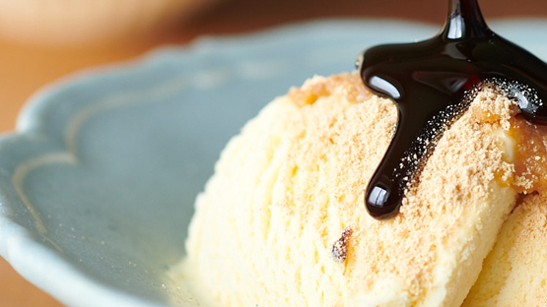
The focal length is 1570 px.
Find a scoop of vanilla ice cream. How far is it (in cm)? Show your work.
Pixel: (324, 223)
Edges: (188, 247), (511, 191)
Size in pixels = sqrt((511 - 188)^2 + (247 - 191)^2) = 328 px
Real size: about 4.8 cm
Distance = focal length * real size / size in pixels = 1570 * 4.8 / 328 = 23.0 cm
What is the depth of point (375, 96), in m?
0.240
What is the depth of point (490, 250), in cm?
22.5
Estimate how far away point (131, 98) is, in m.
0.299
